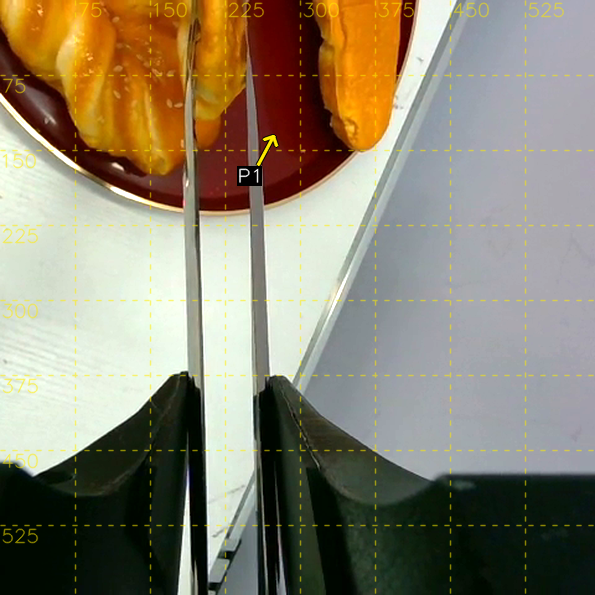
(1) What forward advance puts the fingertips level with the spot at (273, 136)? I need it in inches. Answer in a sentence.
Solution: The forward offset of the spot at (273, 136) from the gripper's fingertips along the gripper's pointing direction is 8.4 inches.
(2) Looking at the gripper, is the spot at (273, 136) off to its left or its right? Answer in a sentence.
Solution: The spot at (273, 136) lies to the gripper's right.
